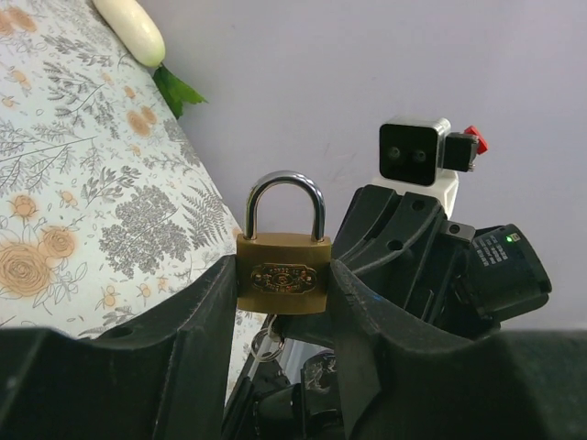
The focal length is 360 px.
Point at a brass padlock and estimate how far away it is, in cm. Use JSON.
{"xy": [282, 266], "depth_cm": 13.5}
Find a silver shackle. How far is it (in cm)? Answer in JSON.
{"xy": [278, 178], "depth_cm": 13.5}
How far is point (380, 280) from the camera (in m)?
0.201
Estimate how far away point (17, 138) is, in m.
0.316
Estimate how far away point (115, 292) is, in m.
0.338
